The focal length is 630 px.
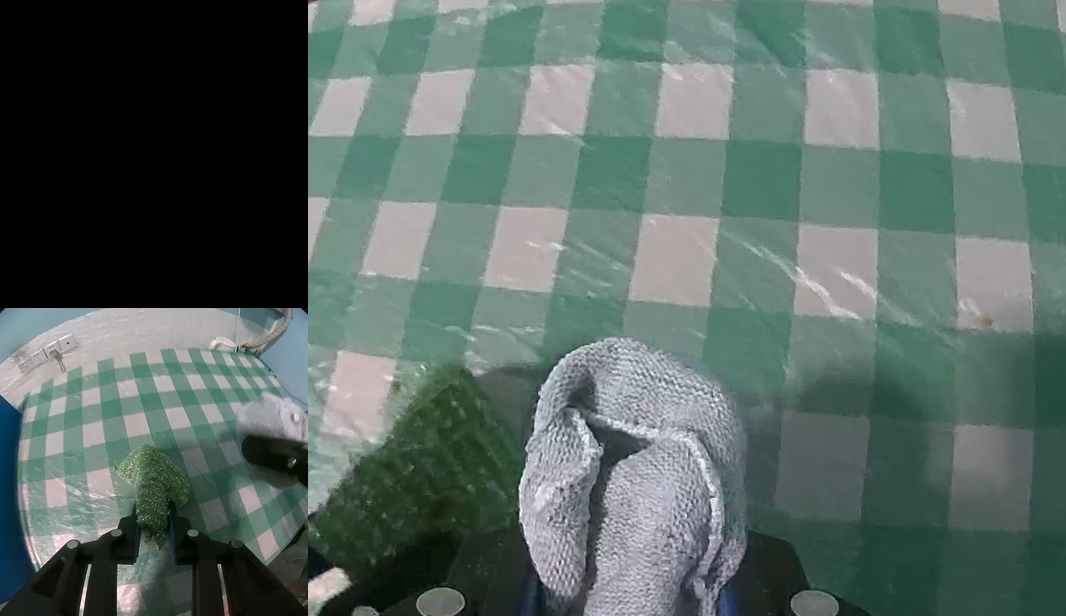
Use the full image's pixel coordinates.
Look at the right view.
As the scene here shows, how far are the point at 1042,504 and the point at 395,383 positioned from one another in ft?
0.805

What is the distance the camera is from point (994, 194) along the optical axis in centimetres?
22.4

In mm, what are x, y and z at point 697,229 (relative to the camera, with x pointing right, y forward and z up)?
(4, 239, 30)

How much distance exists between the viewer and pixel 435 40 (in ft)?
0.920

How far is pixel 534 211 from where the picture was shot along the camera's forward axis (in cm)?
25.1

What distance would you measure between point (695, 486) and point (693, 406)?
0.012 m

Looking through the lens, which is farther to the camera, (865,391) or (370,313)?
(370,313)

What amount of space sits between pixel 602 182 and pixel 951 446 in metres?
0.165

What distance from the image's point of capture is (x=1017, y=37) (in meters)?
0.237

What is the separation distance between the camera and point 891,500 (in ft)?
0.643

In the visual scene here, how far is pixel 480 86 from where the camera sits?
10.67 inches

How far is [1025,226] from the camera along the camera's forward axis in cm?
21.8

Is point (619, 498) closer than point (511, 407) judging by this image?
Yes

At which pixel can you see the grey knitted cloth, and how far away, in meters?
[634, 505], 0.089 meters

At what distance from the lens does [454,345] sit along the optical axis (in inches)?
9.30

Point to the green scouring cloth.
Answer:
(429, 475)

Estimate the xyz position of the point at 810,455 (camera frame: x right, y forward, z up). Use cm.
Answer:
(4.2, 20.6, -4.9)

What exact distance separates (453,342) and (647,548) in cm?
17.4

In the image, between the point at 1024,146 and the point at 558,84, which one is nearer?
the point at 1024,146
